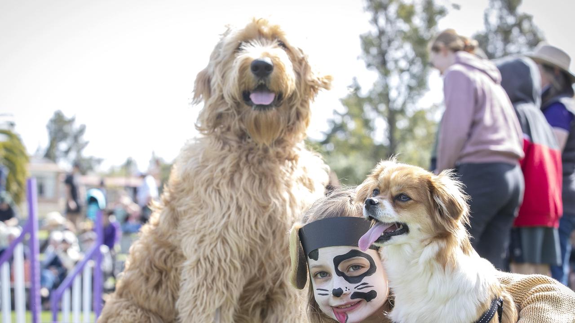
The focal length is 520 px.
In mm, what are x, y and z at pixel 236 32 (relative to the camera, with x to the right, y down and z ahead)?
(-317, -801, 3262)

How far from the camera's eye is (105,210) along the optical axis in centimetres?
1011

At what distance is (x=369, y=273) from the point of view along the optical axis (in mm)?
2318

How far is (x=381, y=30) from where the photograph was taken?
19922mm

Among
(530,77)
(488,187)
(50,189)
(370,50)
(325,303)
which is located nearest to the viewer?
(325,303)

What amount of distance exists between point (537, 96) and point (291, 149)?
3073mm

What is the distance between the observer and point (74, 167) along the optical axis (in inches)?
520

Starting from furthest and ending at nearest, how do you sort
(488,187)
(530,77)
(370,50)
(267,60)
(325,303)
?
(370,50)
(530,77)
(488,187)
(267,60)
(325,303)

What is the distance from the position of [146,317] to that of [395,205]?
76.0 inches

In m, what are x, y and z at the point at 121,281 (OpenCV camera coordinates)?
(-1.07, 0.78, 3.38)

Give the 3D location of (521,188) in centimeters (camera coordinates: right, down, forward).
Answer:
(194, 23, 434)

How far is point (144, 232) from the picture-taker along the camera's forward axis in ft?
11.2

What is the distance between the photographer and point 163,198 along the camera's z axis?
3385mm

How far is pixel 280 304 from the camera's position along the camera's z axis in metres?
3.11

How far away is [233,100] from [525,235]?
10.4 feet

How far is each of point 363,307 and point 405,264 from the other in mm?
398

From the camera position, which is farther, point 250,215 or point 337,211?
point 250,215

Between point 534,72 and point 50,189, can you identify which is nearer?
point 534,72

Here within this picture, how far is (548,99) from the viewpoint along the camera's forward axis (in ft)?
18.2

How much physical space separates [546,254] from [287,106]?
2.98 metres

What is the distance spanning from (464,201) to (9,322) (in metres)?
4.93

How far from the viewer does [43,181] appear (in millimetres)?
74812
